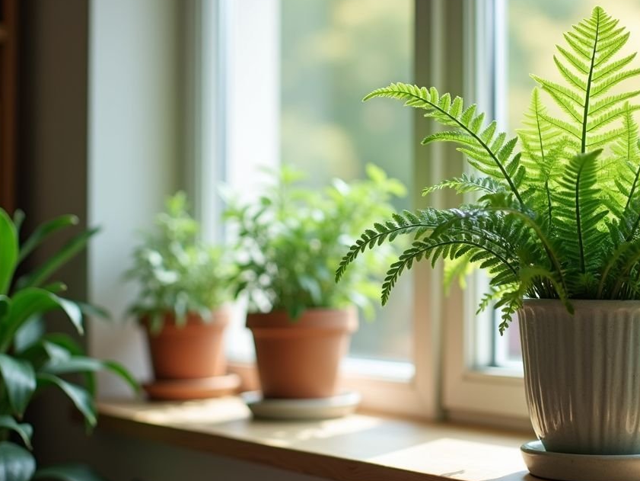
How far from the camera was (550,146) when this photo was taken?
1120 mm

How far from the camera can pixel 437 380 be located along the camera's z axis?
5.26 feet

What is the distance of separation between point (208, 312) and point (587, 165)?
3.48 ft

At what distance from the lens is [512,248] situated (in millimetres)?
1096

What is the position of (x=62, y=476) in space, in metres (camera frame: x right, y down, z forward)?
(-0.47, 0.43, 1.71)

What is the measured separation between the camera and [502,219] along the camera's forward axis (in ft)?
3.59

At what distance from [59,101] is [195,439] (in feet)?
2.93

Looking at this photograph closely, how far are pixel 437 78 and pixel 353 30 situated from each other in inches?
14.5

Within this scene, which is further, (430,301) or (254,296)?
(254,296)

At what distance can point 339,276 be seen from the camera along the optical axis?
1127 millimetres

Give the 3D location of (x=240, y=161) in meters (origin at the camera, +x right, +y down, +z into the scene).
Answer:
(-0.18, -0.18, 2.10)

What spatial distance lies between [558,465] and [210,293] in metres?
0.99

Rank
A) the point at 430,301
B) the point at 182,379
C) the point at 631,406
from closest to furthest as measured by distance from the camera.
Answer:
the point at 631,406
the point at 430,301
the point at 182,379

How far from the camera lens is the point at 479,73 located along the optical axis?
1543 mm

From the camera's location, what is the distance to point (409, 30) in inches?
68.9

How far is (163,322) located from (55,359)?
226 millimetres

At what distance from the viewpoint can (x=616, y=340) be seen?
1035 millimetres

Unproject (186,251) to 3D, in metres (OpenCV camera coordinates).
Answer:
(-0.27, 0.02, 1.92)

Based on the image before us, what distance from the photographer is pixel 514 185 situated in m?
1.11

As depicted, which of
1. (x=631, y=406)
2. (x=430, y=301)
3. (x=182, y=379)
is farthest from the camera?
(x=182, y=379)

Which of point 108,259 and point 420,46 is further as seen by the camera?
point 108,259

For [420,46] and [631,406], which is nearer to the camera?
[631,406]

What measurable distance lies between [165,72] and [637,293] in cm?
138
